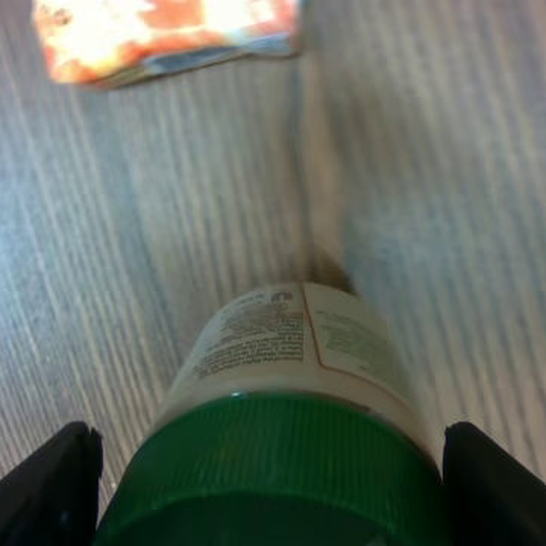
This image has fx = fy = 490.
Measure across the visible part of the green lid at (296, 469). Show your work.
Physical size ≈ 5.4 cm
Endpoints: (128, 469), (436, 469)
Apparent size = 436 - 128 = 308 px
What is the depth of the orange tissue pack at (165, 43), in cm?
14.3
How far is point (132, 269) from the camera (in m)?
0.183
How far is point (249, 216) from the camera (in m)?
0.177
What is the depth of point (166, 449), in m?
0.082
